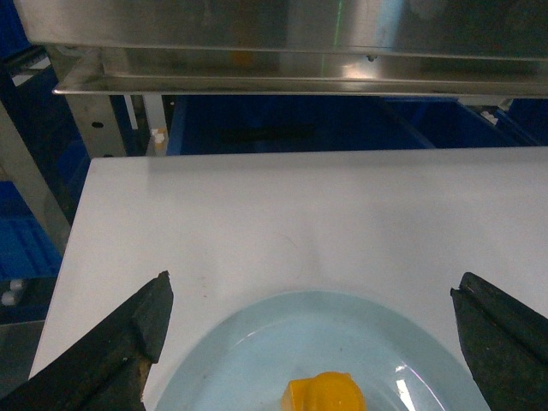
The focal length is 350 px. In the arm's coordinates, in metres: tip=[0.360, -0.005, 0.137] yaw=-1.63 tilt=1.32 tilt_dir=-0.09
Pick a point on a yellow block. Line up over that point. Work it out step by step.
Yellow block: at (325, 393)
Spot straight below the gripper: (284, 386)
Error right in the picture ≈ 0.015 m
Error up in the picture ≈ -0.007 m
Picture right, in the arm's axes = (cos(yaw), sin(yaw)) = (cos(-1.63), sin(-1.63)) = (-0.059, -0.998)
Picture up, in the arm's axes = (-sin(yaw), cos(yaw)) = (0.998, -0.059)
Move = error right * picture right + error up * picture up = 0.015 * (-0.059, -0.998) + (-0.007) * (0.998, -0.059) = (-0.008, -0.015) m
New position = tip + move = (0.360, -0.005) + (-0.008, -0.015) = (0.352, -0.020) m
Distance to move = sqrt((-0.008)^2 + (-0.015)^2) = 0.017 m
Already lined up (within 0.02 m)? 0.017 < 0.02, so yes
